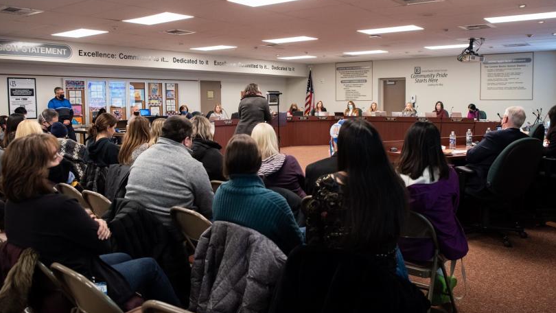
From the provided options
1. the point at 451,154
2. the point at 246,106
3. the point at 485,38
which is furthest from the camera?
the point at 485,38

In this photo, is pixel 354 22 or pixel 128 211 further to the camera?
pixel 354 22

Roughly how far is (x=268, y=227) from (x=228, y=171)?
33 cm

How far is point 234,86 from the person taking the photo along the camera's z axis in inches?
628

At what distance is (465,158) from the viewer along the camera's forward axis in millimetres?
5163

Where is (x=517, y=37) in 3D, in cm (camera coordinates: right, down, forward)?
(522, -259, 1002)

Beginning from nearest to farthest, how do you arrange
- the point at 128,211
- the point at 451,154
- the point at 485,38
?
1. the point at 128,211
2. the point at 451,154
3. the point at 485,38

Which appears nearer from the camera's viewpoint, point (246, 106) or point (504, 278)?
point (504, 278)

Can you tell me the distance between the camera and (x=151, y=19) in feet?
25.8

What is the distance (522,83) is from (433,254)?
12614 millimetres

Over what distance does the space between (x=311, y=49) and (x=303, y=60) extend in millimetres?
3522

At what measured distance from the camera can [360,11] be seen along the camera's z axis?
7.10 metres

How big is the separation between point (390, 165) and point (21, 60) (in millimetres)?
10240

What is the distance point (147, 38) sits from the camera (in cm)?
1019

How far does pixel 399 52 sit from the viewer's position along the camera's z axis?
13306mm

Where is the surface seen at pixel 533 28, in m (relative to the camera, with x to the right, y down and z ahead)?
(4.84, -2.43, 8.74)

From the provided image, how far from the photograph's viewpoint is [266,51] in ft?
42.1

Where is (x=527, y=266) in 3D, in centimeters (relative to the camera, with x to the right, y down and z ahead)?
(210, 92, 383)

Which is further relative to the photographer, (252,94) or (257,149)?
(252,94)

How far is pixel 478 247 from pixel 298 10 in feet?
14.2

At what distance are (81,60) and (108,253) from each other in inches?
373

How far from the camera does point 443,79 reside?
1475 cm

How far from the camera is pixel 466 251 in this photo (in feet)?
9.04
